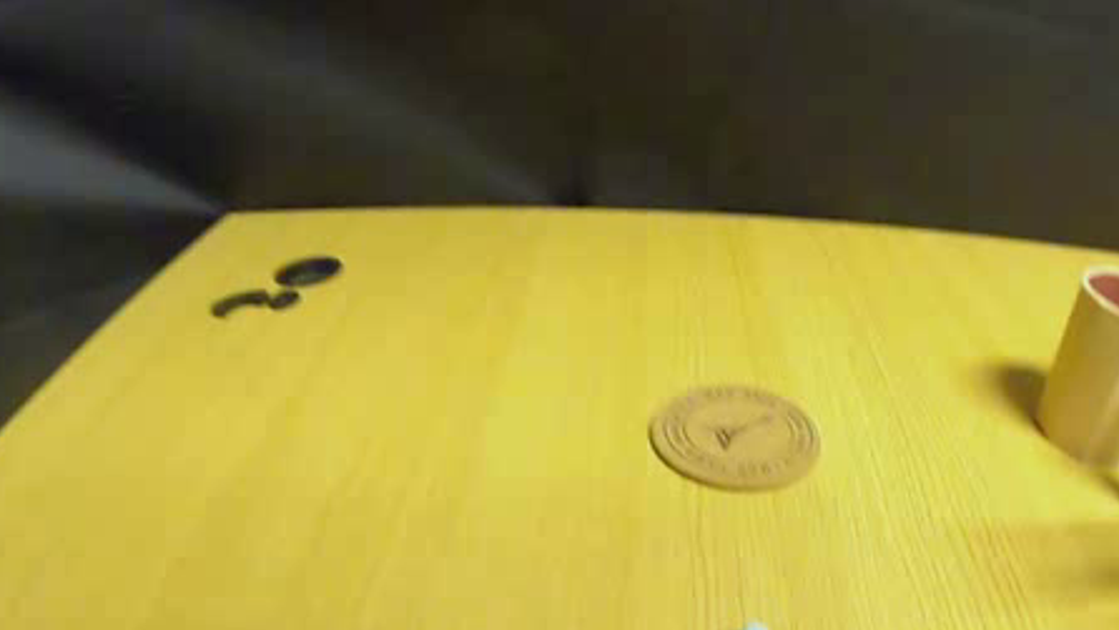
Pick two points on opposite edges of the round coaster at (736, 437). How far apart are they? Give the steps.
True size ~ 9.1 cm
Edges: (651, 437), (819, 437)
Apparent size = 819 - 651 = 168 px
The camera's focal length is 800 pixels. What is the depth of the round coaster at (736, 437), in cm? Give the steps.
Depth = focal length * true size / apparent size = 800 * 9.1 / 168 = 43.3 cm
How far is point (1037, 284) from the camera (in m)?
0.600
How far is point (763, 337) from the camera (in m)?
0.505
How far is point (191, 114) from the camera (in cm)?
54.9
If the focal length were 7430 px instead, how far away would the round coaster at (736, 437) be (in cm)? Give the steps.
Depth = focal length * true size / apparent size = 7430 * 9.1 / 168 = 402.5 cm
